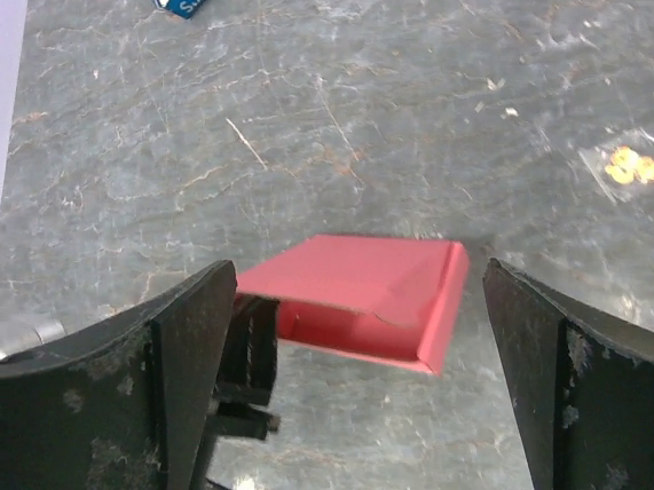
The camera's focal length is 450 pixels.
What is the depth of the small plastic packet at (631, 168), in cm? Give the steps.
Real size: about 3.9 cm
Opposite edges: (617, 135), (641, 192)
Apparent size = sqrt((641 - 617)^2 + (192 - 135)^2) = 62 px
Depth = focal length * real size / apparent size = 450 * 3.9 / 62 = 28.3 cm
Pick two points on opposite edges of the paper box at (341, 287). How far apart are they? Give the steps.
Real size: about 14.1 cm
Opposite edges: (252, 269), (457, 311)
Apparent size = sqrt((457 - 252)^2 + (311 - 269)^2) = 209 px
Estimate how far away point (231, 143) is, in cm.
41.6
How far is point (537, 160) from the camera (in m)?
0.309
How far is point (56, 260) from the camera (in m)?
0.512
